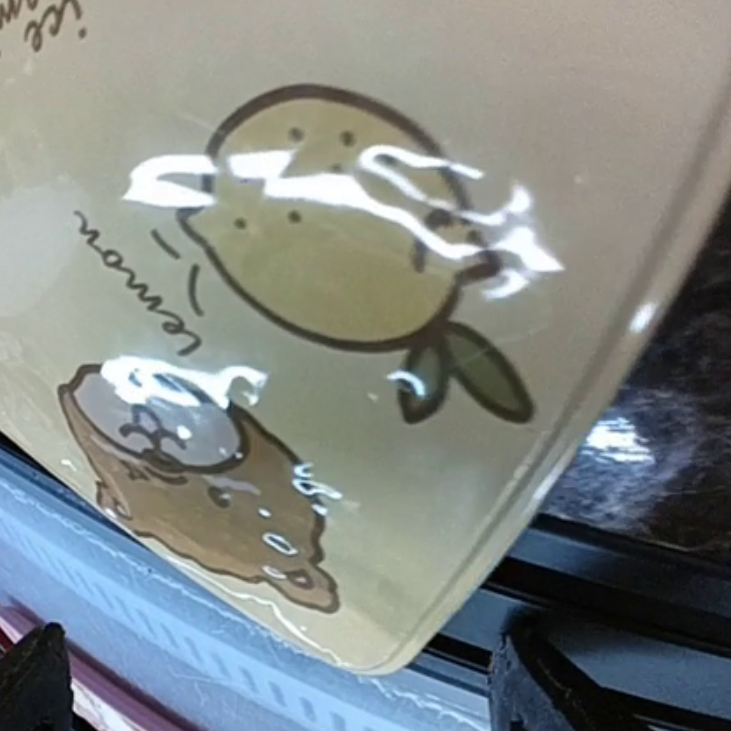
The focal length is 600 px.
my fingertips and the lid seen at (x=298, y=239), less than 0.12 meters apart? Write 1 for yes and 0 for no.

1

